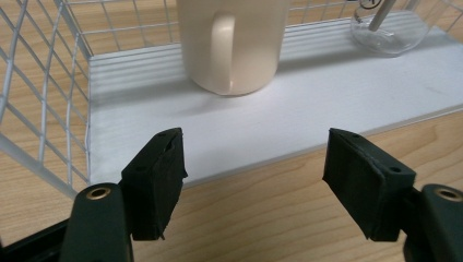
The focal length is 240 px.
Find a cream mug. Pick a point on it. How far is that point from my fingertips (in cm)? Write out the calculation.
Where the fingertips would meet: pixel (251, 146), depth ~ 11.4 cm
Cream mug: pixel (232, 30), depth ~ 12.6 cm
Forward = object depth - fingertip depth = 12.6 - 11.4 = 1.2 cm
Right of the fingertips ~ -0.9 cm
Down from the fingertips ~ -6.1 cm
Straight-line distance = sqrt(forward**2 + right**2 + down**2) = sqrt(1.2**2 + (-0.9)**2 + (-6.1)**2) = 6.3 cm
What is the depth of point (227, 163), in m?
0.17
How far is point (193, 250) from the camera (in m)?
0.15
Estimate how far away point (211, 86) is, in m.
0.19
